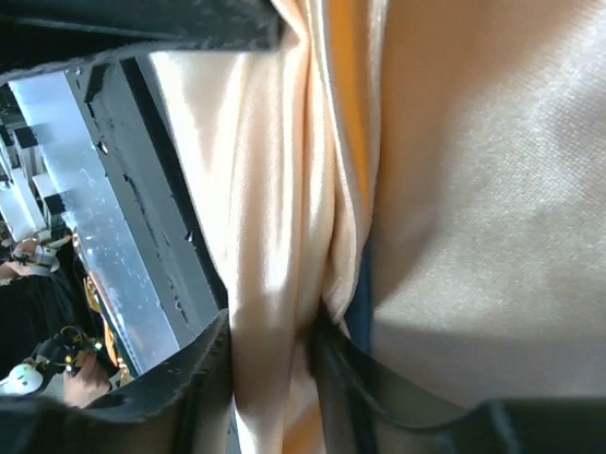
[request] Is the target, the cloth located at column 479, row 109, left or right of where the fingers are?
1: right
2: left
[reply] 1
